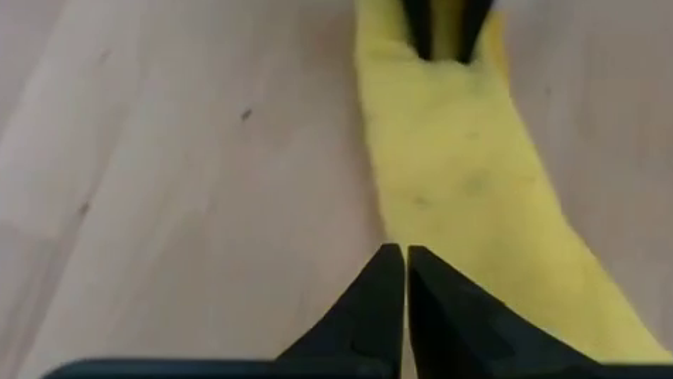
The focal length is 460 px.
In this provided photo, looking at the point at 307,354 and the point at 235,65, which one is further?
the point at 235,65

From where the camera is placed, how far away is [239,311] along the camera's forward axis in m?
0.180

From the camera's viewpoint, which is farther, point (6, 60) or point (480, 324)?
point (6, 60)

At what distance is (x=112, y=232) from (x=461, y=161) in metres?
0.142

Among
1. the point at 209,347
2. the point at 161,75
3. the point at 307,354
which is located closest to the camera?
the point at 307,354

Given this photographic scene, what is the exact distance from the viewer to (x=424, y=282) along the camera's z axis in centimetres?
8.5

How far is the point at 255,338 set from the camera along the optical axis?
0.584 ft

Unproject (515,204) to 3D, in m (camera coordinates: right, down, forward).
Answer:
(0.067, 0.006, 0.168)

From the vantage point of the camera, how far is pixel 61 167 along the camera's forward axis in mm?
196

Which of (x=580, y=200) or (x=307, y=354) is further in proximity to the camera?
(x=580, y=200)

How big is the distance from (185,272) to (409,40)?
13.3 centimetres

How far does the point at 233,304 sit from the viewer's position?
7.14 inches

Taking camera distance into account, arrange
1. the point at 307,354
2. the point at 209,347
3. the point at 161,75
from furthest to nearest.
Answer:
the point at 161,75, the point at 209,347, the point at 307,354

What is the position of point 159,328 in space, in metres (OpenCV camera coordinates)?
(-0.068, 0.054, 0.179)

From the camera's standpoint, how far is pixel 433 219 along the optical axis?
6.73 inches

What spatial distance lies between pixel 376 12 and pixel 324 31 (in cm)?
2.8

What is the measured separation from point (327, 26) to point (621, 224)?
6.17 inches

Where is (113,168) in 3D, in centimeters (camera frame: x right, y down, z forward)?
(-9.3, -0.8, 19.5)

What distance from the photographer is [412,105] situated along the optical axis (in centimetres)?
18.5

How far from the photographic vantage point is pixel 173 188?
0.193m

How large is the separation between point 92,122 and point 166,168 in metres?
0.039

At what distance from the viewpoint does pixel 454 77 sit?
19.1cm

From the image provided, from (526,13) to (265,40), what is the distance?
12.4 cm
